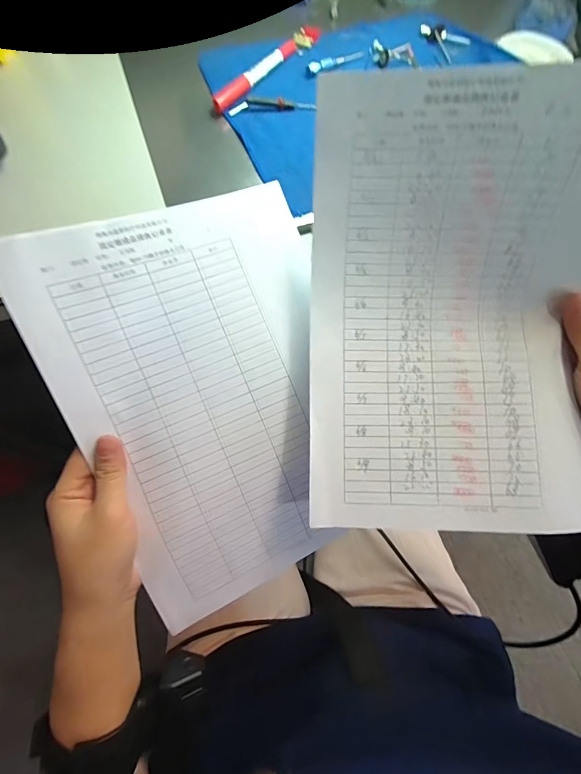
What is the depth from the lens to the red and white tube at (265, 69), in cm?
38.6
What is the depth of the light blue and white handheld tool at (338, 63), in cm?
39.2
